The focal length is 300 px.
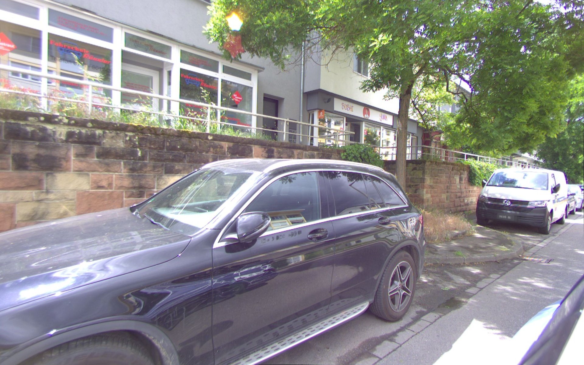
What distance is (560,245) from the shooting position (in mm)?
7021

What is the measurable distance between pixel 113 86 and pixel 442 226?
6.56 metres

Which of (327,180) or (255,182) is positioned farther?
(327,180)

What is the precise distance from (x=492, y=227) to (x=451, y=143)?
3.17 meters

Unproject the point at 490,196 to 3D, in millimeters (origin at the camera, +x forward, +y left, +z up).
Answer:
(9675, -6486, -539)

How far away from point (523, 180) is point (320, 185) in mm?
11318

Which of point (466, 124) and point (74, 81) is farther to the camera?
point (466, 124)

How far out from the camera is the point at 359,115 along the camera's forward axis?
13.6m

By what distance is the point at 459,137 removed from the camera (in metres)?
10.9

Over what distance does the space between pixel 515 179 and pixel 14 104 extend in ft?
43.9

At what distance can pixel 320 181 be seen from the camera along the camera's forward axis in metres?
2.65

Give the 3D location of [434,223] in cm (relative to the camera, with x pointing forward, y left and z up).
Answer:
(670, -324, -94)

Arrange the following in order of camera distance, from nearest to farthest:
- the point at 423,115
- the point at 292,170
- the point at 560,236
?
the point at 292,170 → the point at 560,236 → the point at 423,115

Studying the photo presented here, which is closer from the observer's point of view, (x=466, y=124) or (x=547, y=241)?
(x=547, y=241)

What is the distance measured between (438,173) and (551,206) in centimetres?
309

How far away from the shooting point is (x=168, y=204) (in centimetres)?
308

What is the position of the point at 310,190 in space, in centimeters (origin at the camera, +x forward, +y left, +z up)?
(271, -20, -10)

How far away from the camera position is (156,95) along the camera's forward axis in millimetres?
4230

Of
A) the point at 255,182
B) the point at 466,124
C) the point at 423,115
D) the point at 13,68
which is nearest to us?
the point at 255,182

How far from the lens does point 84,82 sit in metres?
3.64

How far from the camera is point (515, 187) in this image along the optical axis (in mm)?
9375

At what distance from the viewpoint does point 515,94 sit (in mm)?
5330

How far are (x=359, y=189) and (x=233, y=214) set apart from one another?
1.54 meters
